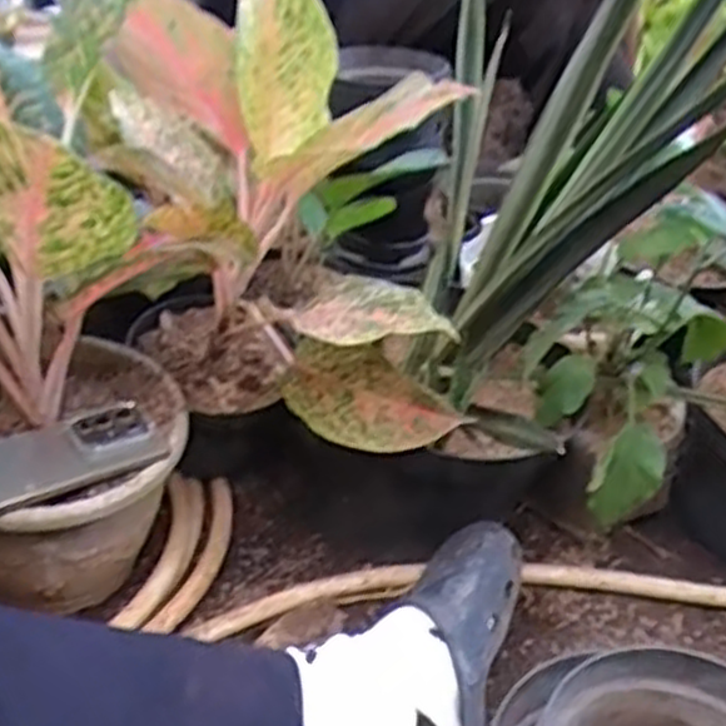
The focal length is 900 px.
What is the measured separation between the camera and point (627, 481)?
822mm

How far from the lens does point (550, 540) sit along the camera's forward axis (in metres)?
0.95

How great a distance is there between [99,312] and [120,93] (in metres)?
0.22

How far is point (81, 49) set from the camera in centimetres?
61.4

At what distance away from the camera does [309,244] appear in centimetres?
100.9

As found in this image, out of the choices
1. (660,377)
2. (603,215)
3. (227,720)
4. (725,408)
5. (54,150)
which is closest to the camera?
(54,150)

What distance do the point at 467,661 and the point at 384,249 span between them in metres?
0.54

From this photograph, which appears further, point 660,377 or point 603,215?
point 660,377

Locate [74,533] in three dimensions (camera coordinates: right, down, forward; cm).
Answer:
(-23.1, 13.7, 71.6)

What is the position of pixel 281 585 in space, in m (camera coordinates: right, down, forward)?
(-0.079, 0.214, 0.869)

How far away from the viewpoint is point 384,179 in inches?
36.65

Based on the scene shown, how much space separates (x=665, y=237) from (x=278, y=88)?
1.228 ft

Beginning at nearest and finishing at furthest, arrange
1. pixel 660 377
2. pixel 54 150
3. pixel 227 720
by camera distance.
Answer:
pixel 54 150 → pixel 227 720 → pixel 660 377

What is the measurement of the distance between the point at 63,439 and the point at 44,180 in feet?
0.95

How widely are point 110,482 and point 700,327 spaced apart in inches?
21.20

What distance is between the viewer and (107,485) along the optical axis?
0.71 m

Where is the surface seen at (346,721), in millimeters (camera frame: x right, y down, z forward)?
(-13, 264, 665)

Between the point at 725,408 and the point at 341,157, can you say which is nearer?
the point at 341,157

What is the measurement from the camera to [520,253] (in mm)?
761

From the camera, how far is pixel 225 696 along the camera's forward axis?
0.62 metres

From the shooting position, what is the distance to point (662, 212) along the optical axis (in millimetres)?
822

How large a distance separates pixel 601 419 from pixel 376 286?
0.925 feet

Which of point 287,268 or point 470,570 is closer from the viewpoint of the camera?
point 470,570
